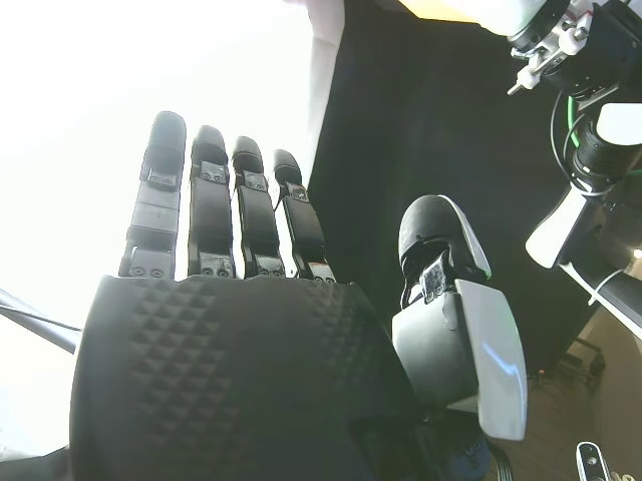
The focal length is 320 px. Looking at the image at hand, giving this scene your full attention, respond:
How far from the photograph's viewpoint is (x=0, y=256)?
0.29 meters
